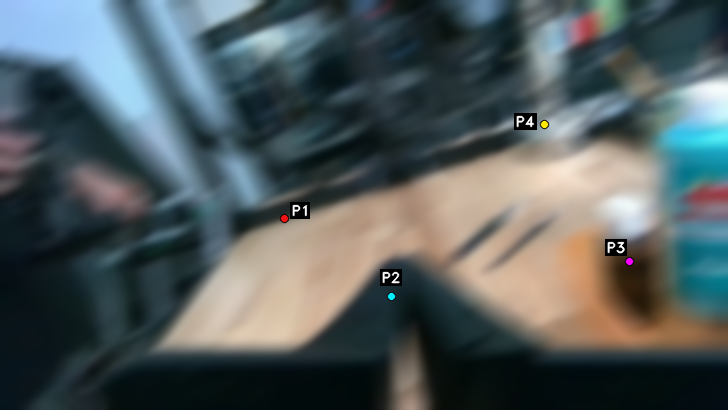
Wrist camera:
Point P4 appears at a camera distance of 63.2 cm.
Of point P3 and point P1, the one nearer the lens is point P3.
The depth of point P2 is 7.7 cm.
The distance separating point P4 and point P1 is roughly 53.4 cm.
